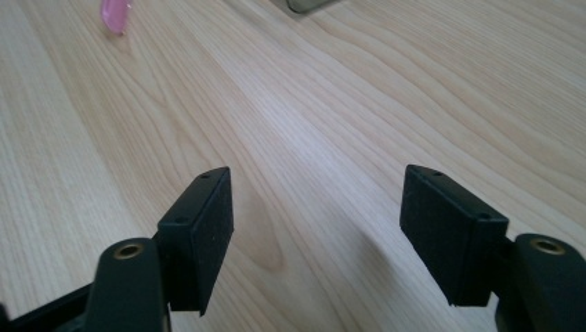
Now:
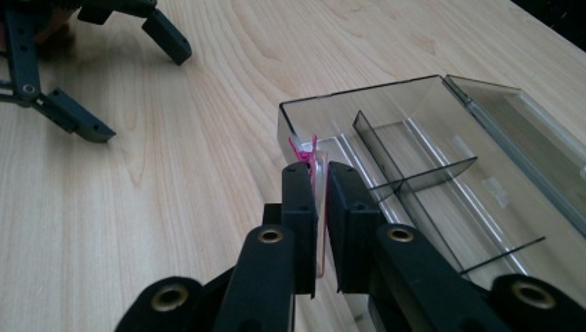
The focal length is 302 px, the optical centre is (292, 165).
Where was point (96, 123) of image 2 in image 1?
moved
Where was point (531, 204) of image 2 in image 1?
out of view
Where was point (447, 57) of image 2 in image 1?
out of view
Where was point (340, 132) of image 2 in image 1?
out of view
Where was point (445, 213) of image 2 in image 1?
out of view
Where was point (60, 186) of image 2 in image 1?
out of view
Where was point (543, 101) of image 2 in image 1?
out of view
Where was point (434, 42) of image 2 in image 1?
out of view
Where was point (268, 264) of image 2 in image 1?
on the gripper
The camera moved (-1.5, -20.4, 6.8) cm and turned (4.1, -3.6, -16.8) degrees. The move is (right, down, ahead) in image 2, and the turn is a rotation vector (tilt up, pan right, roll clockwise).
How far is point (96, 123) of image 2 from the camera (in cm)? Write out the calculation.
Same point in image 1: it moved, so can't triangulate
Depth ≈ 18.6 cm
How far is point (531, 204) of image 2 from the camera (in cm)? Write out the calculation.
Same point in image 1: out of view, so can't triangulate
Depth ≈ 18.5 cm
